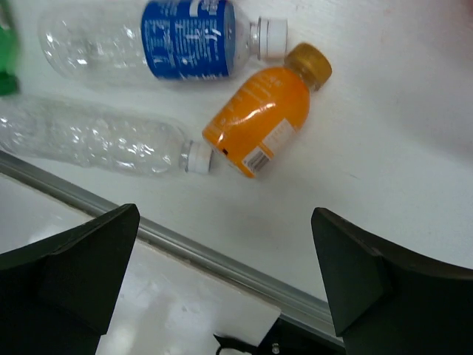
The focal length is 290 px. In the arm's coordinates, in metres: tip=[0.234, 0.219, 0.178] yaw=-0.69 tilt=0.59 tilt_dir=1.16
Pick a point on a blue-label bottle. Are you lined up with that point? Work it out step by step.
Blue-label bottle: pixel (185, 29)
Spot straight below the gripper: (252, 163)
Gap right in the picture ≈ -0.053 m
Gap up in the picture ≈ 0.104 m
Picture right, in the arm's axes = (cos(yaw), sin(yaw)) = (cos(-0.69), sin(-0.69)) = (0.771, -0.637)
Picture up, in the arm's axes = (-sin(yaw), cos(yaw)) = (0.637, 0.771)
Move = gap right · picture right + gap up · picture up = -0.053 · (0.771, -0.637) + 0.104 · (0.637, 0.771) = (0.025, 0.114) m
New position = tip + move = (0.234, 0.219) + (0.025, 0.114) = (0.259, 0.333) m
Distance to move = √(0.025² + 0.114²) = 0.117 m
Lined up (within 0.02 m)? 0.117 ≥ 0.02, so no
